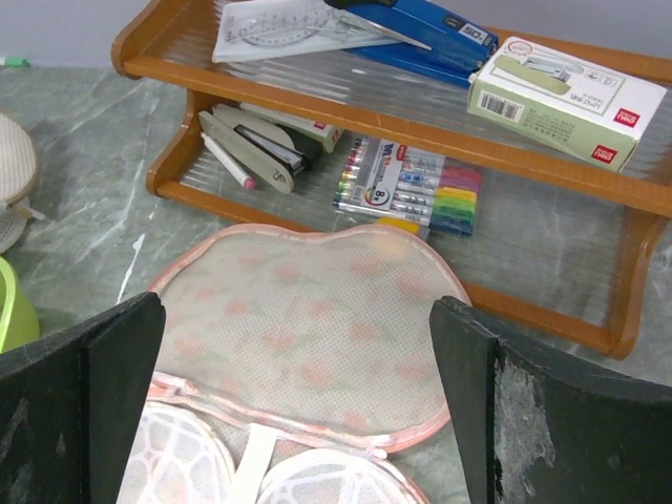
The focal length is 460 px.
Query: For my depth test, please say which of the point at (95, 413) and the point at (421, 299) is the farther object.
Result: The point at (421, 299).
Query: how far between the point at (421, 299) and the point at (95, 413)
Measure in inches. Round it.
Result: 13 inches.
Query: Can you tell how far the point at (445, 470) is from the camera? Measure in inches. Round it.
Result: 15 inches.
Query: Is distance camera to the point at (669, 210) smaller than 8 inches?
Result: No.
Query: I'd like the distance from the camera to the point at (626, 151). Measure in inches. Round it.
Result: 12 inches.
